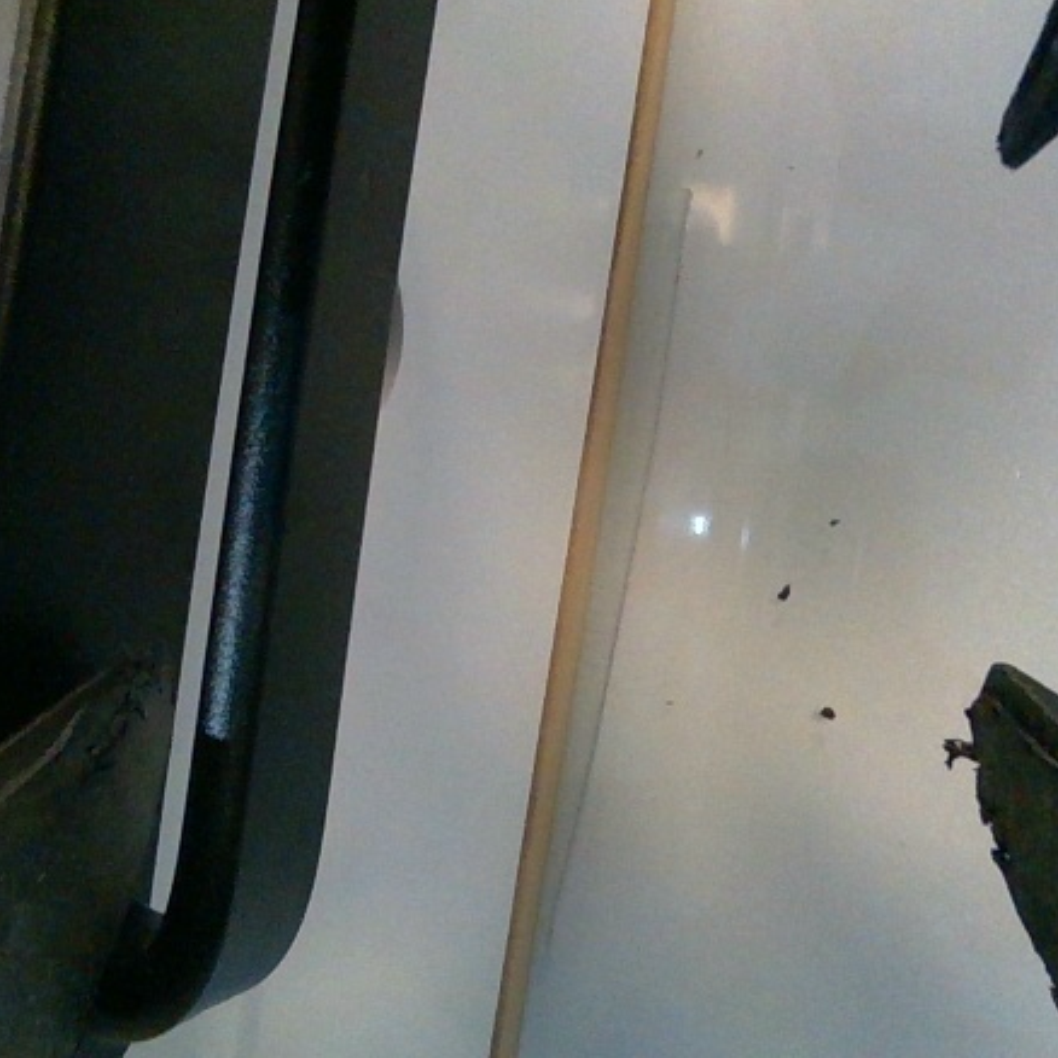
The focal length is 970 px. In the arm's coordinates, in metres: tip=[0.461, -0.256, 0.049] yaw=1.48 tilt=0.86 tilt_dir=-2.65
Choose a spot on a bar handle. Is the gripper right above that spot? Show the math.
Bar handle: pixel (252, 457)
Where the gripper would land: (834, 676)
Gap right in the picture ≈ -0.011 m
Gap up in the picture ≈ 0.020 m
Picture right, in the arm's axes = (cos(yaw), sin(yaw)) = (cos(1.48), sin(1.48)) = (0.091, 0.996)
Picture up, in the arm's axes = (-sin(yaw), cos(yaw)) = (-0.996, 0.091)
Move = gap right × picture right + gap up × picture up = -0.011 × (0.091, 0.996) + 0.020 × (-0.996, 0.091) = (-0.021, -0.009) m
Goal = tip + move = (0.461, -0.256) + (-0.021, -0.009) = (0.440, -0.265) m
Length of the move = √((-0.021)² + (-0.009)²) = 0.023 m
Lined up (within 0.02 m)? 0.023 ≥ 0.02, so no
